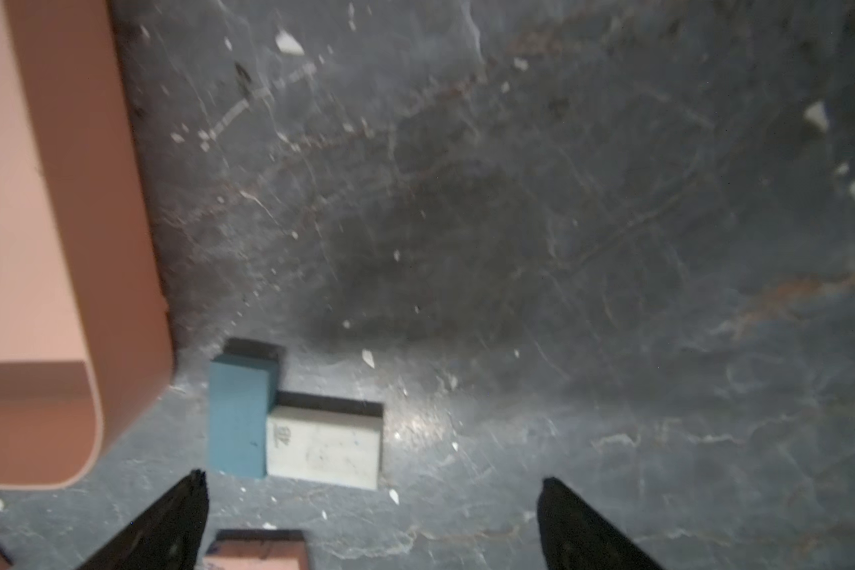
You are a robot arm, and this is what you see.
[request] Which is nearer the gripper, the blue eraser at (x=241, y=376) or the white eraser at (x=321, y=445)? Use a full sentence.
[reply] Of the white eraser at (x=321, y=445) and the blue eraser at (x=241, y=376), the fingers are closer to the white eraser.
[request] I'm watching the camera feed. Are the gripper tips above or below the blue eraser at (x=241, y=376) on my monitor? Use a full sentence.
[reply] The gripper tips appear below the blue eraser at (x=241, y=376) in the picture.
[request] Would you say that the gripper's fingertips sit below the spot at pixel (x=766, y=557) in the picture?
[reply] No.
